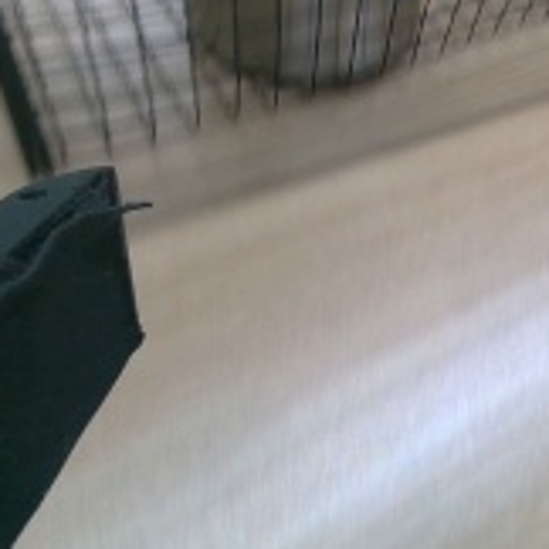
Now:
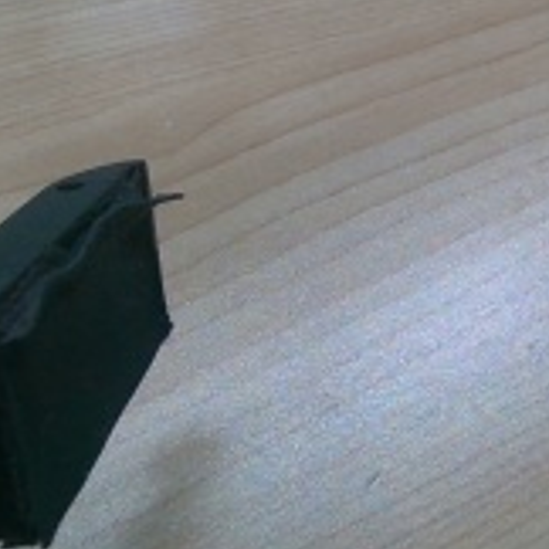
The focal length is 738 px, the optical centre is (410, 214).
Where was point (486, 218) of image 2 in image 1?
[500, 513]
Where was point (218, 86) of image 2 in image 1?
[246, 388]
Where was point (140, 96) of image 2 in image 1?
[175, 407]
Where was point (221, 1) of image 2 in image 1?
[244, 289]
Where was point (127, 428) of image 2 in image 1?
out of view
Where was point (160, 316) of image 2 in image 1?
on the gripper
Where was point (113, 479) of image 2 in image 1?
out of view
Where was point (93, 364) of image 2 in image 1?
on the gripper
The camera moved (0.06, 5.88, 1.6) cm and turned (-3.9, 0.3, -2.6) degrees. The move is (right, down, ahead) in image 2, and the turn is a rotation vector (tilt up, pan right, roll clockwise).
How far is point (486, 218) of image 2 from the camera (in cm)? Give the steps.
Same point in image 1: (500, 513)
Lens distortion: small
Without the rotation = (500, 513) rotated by (3.9, -0.3, 2.6) degrees = (482, 459)
Parallax in y = 459 - 218 = 241 px
Pixels from centre = 459 - 214 = 245 px
Depth = (focal length * move down - pixels from centre * move ahead) / parallax = (738 * 5.88 - 245 * 1.6) / 241 = (4339.44 - 392) / 241 = 3947.44 / 241 = 16.4 cm
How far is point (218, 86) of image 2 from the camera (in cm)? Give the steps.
Same point in image 1: (246, 388)
Lens distortion: small
Without the rotation = (246, 388) rotated by (3.9, -0.3, 2.6) degrees = (238, 328)
Parallax in y = 328 - 86 = 242 px
Pixels from centre = 328 - 214 = 114 px
Depth = (focal length * move down - pixels from centre * move ahead) / parallax = (738 * 5.88 - 114 * 1.6) / 242 = (4339.44 - 182.4) / 242 = 4157.04 / 242 = 17.2 cm
